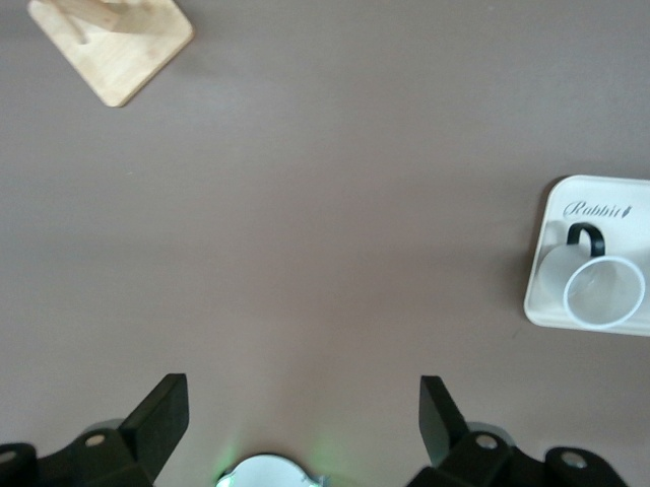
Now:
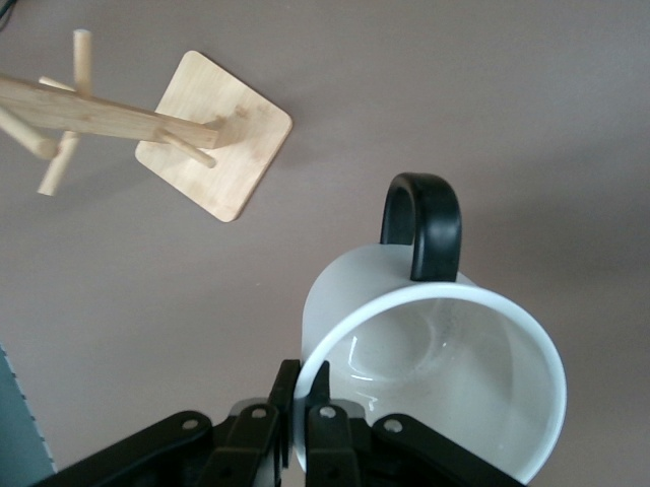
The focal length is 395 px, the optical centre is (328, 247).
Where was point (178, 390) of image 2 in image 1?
[31, 250]
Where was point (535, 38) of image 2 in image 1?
[414, 34]
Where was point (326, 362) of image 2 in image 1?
moved
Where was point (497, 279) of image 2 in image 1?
[331, 227]
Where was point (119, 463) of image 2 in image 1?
on the gripper
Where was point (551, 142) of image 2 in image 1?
[402, 128]
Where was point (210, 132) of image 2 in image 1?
[110, 13]
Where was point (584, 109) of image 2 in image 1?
[433, 109]
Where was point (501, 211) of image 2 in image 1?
[348, 172]
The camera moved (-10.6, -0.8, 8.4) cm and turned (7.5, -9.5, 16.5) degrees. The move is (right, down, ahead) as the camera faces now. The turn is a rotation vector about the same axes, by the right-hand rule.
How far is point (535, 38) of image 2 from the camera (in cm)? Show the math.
In image 1: (414, 34)
Lens distortion: small
Without the rotation = (414, 34) rotated by (-7.5, 9.5, -16.5) degrees = (420, 66)
Shift in x = 420 - 535 = -115 px
Pixels from centre = 420 - 328 = 92 px
Depth = (focal length * move right - pixels from centre * move ahead) / shift = (395 * (-10.6) - 92 * 8.4) / (-115) = (-4187 - 772.8) / (-115) = -4959.8 / (-115) = 43.1 cm
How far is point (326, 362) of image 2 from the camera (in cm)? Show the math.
In image 1: it moved, so can't triangulate
Depth: about 15.6 cm
